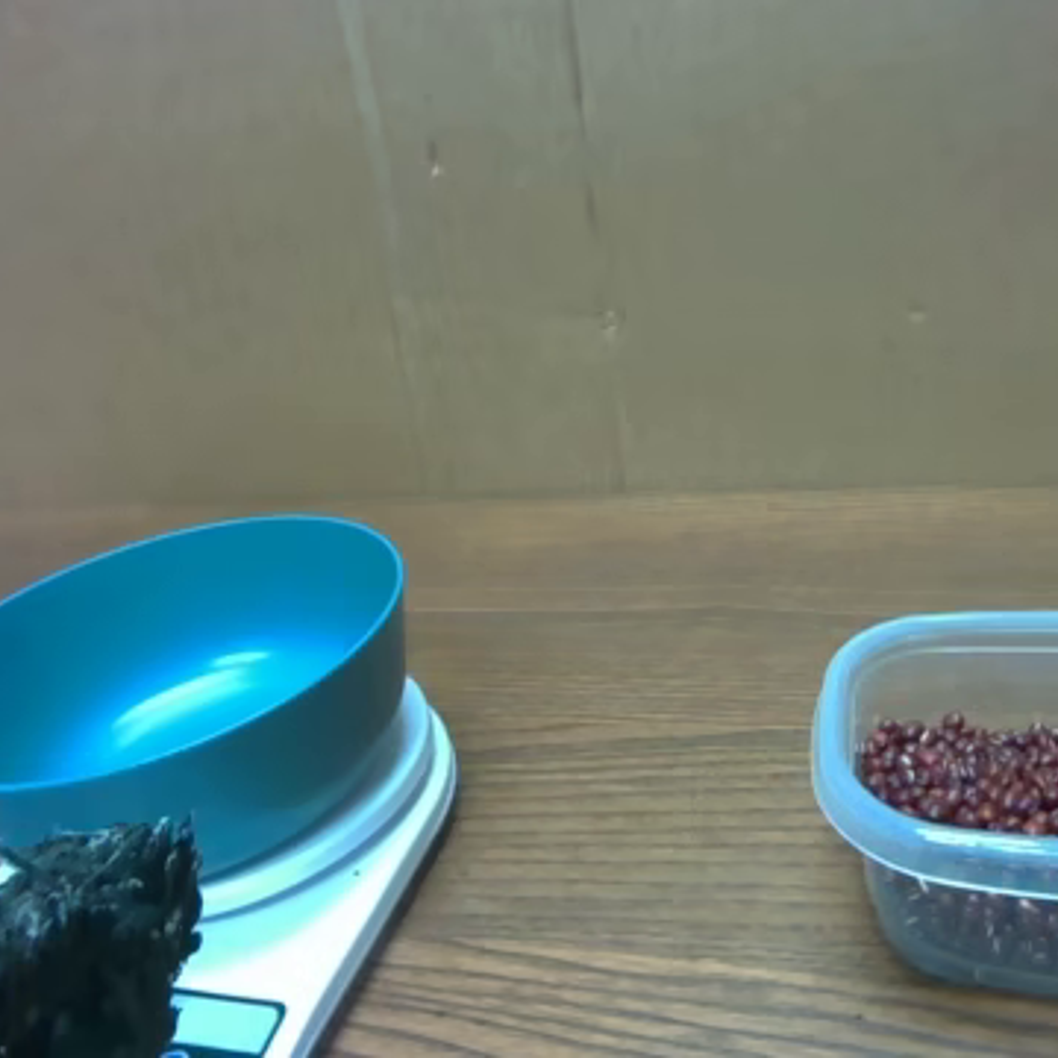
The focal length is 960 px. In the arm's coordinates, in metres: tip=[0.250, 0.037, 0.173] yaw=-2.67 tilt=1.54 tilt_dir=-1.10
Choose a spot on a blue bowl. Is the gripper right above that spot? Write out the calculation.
Blue bowl: pixel (174, 689)
Where the gripper would land: below the picture
Error right in the picture ≈ -0.221 m
Error up in the picture ≈ 0.254 m
Picture right, in the arm's axes = (cos(yaw), sin(yaw)) = (cos(-2.67), sin(-2.67)) = (-0.891, -0.454)
Picture up, in the arm's axes = (-sin(yaw), cos(yaw)) = (0.454, -0.891)
Move = error right × picture right + error up × picture up = -0.221 × (-0.891, -0.454) + 0.254 × (0.454, -0.891) = (0.312, -0.126) m
New position = tip + move = (0.250, 0.037) + (0.312, -0.126) = (0.562, -0.089) m
Distance to move = √(0.312² + (-0.126)²) = 0.336 m
Lined up (within 0.02 m)? 0.336 ≥ 0.02, so no
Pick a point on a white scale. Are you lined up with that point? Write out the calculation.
White scale: pixel (298, 912)
Where the gripper would land: below the picture
Error right in the picture ≈ -0.138 m
Error up in the picture ≈ 0.152 m
Picture right, in the arm's axes = (cos(yaw), sin(yaw)) = (cos(-2.67), sin(-2.67)) = (-0.891, -0.454)
Picture up, in the arm's axes = (-sin(yaw), cos(yaw)) = (0.454, -0.891)
Move = error right × picture right + error up × picture up = -0.138 × (-0.891, -0.454) + 0.152 × (0.454, -0.891) = (0.192, -0.073) m
New position = tip + move = (0.250, 0.037) + (0.192, -0.073) = (0.442, -0.036) m
Distance to move = √(0.192² + (-0.073)²) = 0.205 m
Lined up (within 0.02 m)? 0.205 ≥ 0.02, so no
